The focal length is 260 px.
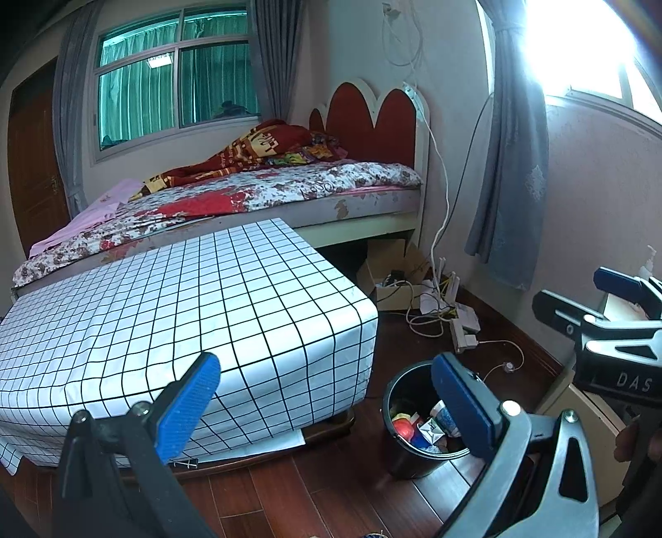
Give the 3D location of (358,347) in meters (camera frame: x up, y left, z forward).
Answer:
(-0.102, -0.056, 0.387)

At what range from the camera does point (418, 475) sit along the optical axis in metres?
0.450

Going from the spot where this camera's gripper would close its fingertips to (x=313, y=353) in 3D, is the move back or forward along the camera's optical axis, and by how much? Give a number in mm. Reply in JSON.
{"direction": "forward", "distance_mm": 214}

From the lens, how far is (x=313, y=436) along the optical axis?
1.705 ft

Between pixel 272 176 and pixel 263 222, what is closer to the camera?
pixel 263 222

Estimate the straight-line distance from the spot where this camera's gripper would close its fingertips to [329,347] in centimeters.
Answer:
23.3

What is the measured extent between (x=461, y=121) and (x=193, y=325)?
1.136m

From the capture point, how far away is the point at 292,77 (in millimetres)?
1691

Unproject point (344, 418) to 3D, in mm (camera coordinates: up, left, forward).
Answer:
(-331, -53, 551)

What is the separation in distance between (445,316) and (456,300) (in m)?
0.176

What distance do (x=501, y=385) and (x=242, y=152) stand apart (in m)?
1.863

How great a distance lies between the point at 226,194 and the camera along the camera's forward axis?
0.805 m

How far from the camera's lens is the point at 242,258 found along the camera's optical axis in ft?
1.803

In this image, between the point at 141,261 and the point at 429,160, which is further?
the point at 429,160

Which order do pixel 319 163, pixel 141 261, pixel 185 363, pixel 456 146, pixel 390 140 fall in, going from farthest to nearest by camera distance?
1. pixel 319 163
2. pixel 390 140
3. pixel 456 146
4. pixel 141 261
5. pixel 185 363

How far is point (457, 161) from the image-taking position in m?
0.873

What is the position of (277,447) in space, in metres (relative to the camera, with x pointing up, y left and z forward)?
(-0.376, 0.103, 0.479)

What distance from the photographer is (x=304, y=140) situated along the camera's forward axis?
4.839ft

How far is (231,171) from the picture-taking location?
1.418m

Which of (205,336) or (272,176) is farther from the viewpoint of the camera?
(272,176)

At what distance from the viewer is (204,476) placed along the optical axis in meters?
0.461

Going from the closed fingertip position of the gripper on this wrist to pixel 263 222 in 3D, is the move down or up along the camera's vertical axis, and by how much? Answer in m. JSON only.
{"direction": "up", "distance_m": 0.218}

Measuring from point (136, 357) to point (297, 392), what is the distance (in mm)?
264

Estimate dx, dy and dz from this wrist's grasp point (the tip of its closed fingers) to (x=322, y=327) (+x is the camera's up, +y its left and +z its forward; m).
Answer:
(-0.028, 0.001, 0.217)

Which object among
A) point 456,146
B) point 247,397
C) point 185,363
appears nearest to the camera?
point 185,363

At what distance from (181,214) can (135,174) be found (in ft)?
5.216

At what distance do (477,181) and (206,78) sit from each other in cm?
229.2
